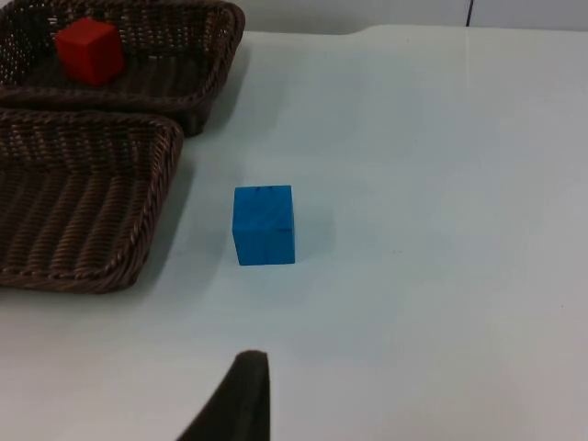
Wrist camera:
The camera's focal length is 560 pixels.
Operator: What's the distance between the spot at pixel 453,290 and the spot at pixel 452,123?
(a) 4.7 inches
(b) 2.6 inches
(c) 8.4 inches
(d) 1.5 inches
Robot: c
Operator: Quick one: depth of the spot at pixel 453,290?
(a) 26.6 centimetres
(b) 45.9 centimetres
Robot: b
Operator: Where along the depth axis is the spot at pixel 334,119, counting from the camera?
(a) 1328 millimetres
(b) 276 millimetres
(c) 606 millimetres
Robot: c
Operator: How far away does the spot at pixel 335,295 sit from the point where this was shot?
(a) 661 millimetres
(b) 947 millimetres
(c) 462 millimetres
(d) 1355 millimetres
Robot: c
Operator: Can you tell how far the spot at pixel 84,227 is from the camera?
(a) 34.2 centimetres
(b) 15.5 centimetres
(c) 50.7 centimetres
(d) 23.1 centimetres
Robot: c
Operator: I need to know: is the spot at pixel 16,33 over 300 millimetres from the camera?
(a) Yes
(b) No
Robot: a
